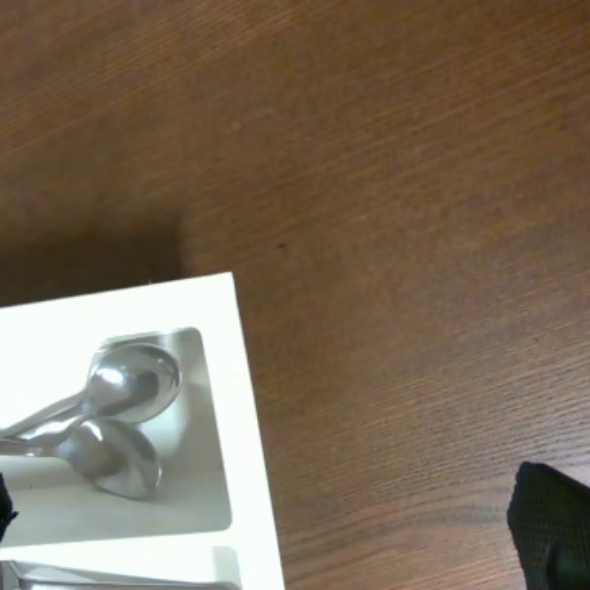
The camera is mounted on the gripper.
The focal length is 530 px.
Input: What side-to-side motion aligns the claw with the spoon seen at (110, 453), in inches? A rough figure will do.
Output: Best guess: 3 inches to the left.
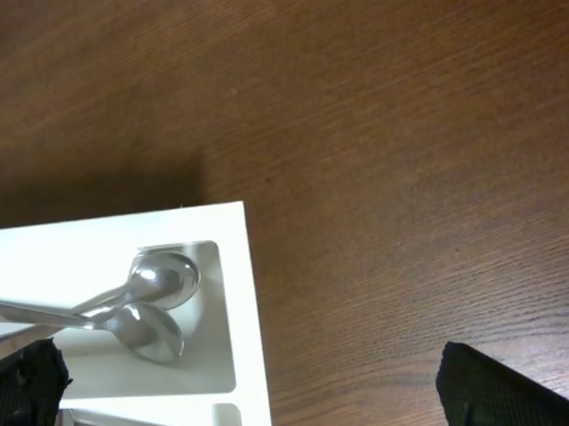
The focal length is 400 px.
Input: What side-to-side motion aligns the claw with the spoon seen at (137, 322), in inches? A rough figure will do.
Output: Best guess: 3 inches to the left.
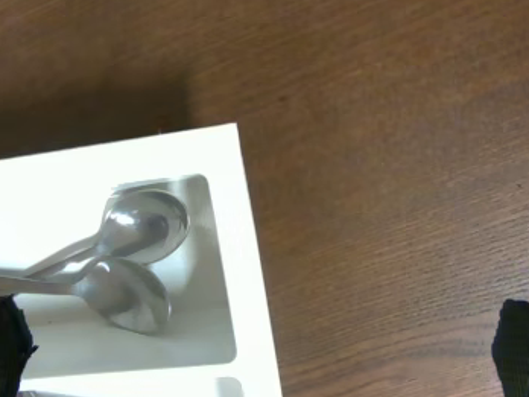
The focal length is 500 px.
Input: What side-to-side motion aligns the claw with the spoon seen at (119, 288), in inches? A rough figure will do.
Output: Best guess: 3 inches to the left.
